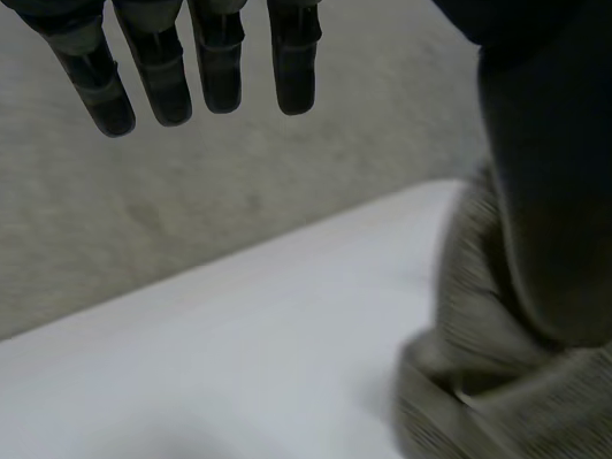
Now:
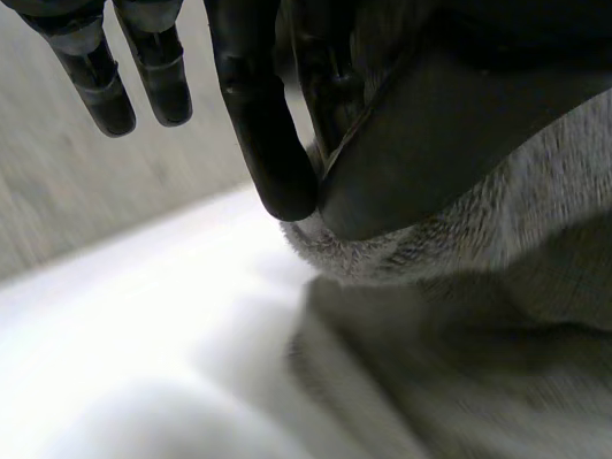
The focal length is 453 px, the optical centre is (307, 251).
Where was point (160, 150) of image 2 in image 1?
[255, 183]
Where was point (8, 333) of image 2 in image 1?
[128, 343]
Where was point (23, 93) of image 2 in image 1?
[146, 132]
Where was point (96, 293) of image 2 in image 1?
[201, 314]
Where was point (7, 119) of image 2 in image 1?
[132, 154]
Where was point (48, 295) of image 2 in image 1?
[158, 312]
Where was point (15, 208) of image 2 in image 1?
[131, 232]
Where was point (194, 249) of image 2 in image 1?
[288, 278]
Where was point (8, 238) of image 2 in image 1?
[123, 258]
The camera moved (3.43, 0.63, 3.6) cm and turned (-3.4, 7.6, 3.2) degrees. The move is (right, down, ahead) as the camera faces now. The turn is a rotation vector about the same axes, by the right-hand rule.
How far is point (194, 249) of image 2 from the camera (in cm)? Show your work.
Same point in image 1: (288, 278)
Lens distortion: small
Corrected for the turn = (288, 278) rotated by (3.4, -7.6, -3.2) degrees = (228, 254)
Disparity in x = 228 - 194 = 34 px
Pixels from centre = 228 - 307 = -79 px
Depth = (focal length · move right - pixels from centre · move ahead) / disparity = (453 · 3.43 - (-79) · 3.6) / 34 = (1553.79 - (-284.4)) / 34 = 1838.19 / 34 = 54.1 cm
